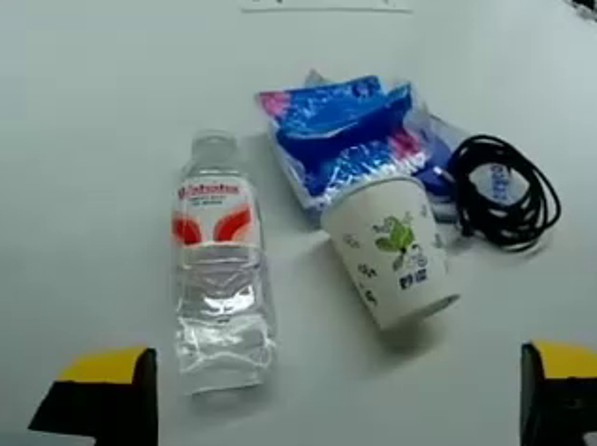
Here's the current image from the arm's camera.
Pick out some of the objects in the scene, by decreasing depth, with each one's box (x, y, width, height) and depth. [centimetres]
1. coiled black cable: [448, 135, 113, 117], 31.0 cm
2. blue plastic package: [258, 75, 171, 138], 29.2 cm
3. white paper cup: [322, 177, 138, 152], 22.4 cm
4. clear plastic water bottle: [171, 132, 104, 259], 18.7 cm

